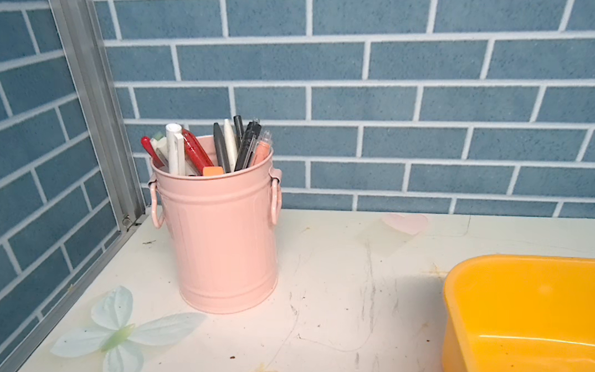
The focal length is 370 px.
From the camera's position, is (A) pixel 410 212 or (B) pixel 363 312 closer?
(B) pixel 363 312

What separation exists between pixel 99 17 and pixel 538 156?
1.733 feet

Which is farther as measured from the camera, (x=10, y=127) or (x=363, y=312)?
(x=10, y=127)

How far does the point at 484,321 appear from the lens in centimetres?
26.6

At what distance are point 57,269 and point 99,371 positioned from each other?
0.182 m

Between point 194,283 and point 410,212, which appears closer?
point 194,283

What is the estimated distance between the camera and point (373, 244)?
392mm

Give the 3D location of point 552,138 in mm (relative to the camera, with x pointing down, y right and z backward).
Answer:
(-46, 291, -445)

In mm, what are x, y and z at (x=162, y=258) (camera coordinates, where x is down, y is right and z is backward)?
(74, -145, -387)

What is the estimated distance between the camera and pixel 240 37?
17.65 inches

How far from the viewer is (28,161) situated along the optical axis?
369 mm

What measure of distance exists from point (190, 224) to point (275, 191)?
0.071 meters

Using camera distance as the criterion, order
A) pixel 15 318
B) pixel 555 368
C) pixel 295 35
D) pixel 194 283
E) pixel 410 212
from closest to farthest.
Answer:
pixel 555 368 → pixel 194 283 → pixel 15 318 → pixel 295 35 → pixel 410 212

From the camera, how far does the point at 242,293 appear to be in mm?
305

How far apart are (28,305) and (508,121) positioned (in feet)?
1.784

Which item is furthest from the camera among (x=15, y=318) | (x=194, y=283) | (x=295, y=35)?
(x=295, y=35)

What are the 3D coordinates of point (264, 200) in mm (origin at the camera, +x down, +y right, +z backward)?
(13, -27, -298)

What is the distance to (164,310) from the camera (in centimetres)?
31.0

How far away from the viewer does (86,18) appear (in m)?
0.435

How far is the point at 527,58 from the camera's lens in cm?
42.2

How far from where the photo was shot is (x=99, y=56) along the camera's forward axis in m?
0.454

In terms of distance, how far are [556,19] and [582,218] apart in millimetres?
222

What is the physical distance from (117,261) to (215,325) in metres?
0.161
